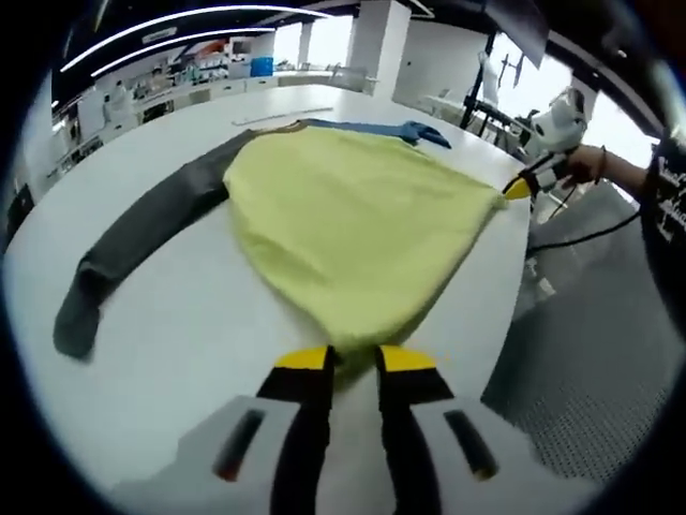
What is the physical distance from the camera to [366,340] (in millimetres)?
126

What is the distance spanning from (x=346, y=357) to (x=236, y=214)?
16.5cm

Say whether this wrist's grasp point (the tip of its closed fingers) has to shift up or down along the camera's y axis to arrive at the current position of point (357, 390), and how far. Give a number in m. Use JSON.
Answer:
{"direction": "down", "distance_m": 0.031}

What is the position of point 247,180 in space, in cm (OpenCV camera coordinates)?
(-12.1, -8.3, 23.2)

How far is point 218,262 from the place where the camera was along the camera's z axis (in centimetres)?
16.1

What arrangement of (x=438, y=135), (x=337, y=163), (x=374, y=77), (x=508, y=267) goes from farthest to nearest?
(x=374, y=77)
(x=438, y=135)
(x=337, y=163)
(x=508, y=267)

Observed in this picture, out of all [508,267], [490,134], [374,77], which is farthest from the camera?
[374,77]

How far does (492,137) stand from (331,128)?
6.974ft

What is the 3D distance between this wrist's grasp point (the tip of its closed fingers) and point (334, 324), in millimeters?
14

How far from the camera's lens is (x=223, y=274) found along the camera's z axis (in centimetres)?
15.5

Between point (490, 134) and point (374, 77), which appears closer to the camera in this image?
point (490, 134)

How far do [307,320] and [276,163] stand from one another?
21.4 cm

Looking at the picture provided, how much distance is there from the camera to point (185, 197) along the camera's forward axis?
0.20 meters

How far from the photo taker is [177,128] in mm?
403

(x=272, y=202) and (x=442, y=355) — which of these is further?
(x=272, y=202)

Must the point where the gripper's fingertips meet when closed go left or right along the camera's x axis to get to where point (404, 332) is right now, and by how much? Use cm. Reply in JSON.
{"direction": "right", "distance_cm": 3.9}

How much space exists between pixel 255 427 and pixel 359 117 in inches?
24.58

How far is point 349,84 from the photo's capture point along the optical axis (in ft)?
7.60

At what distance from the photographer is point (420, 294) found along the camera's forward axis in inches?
6.32

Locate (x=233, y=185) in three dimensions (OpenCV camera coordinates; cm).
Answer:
(-13.2, -7.5, 21.8)

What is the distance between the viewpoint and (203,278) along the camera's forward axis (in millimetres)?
148

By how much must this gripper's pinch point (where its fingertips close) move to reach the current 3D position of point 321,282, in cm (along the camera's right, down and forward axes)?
(-2.0, -2.9, 3.5)

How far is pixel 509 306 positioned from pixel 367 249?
147mm

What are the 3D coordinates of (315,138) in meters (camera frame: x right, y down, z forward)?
(-0.062, -0.191, 0.345)

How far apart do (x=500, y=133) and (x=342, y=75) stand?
6.780 ft

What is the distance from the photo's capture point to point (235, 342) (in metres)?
0.12

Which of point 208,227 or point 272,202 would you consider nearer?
point 208,227
